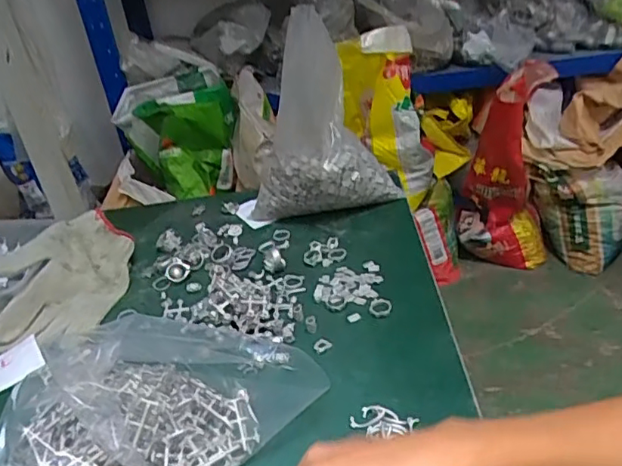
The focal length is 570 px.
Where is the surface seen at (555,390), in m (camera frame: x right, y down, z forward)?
(0.614, 0.394, 1.418)

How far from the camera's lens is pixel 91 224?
0.680m

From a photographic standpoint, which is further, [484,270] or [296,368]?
[484,270]

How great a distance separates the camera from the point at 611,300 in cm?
163.3

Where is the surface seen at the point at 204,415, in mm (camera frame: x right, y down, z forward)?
(-86, 147, 461)

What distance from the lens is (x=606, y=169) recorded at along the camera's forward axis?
5.538 ft

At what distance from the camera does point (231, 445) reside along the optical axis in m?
0.446

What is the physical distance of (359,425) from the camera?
45.6 centimetres

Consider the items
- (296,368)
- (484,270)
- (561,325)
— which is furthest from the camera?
(484,270)

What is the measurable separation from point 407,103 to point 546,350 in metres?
0.775

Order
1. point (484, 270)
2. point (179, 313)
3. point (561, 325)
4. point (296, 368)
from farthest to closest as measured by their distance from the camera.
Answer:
point (484, 270)
point (561, 325)
point (179, 313)
point (296, 368)

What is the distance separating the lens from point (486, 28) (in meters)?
1.702

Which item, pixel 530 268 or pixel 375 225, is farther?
pixel 530 268

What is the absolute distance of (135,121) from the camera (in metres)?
1.549

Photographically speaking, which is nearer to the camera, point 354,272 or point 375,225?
point 354,272

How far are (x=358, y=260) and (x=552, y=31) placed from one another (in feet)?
5.066

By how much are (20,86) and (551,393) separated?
4.369ft

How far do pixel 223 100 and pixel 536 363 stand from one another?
1106 mm

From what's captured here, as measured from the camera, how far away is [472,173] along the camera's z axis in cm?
158.1

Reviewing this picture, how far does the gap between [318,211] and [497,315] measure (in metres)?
1.070

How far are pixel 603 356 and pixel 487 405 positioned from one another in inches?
13.96

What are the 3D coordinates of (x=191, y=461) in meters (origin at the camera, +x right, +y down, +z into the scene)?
(-0.091, 0.174, 0.439)

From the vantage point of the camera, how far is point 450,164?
5.975 feet
